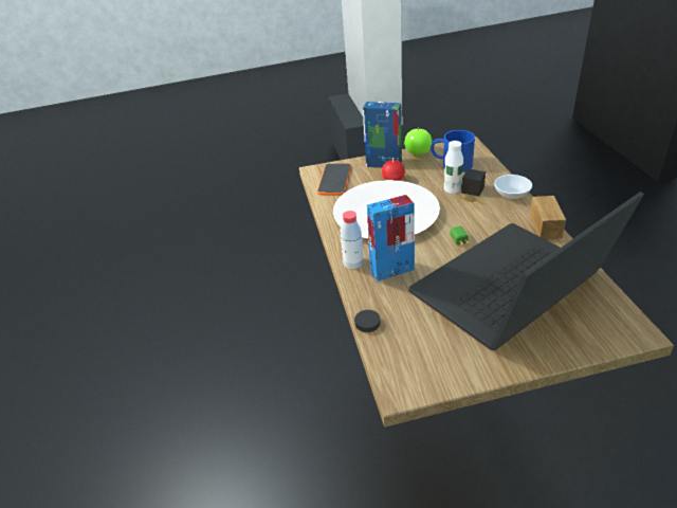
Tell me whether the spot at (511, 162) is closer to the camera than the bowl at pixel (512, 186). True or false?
false
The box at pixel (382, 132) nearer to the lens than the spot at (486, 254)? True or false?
false
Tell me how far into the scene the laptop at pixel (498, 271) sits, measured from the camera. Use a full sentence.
The z-distance from the camera to the laptop at pixel (498, 271) is 1.15 metres.
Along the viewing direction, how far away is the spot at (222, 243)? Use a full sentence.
The distance from the camera to the spot at (222, 243) is 2.44 metres.
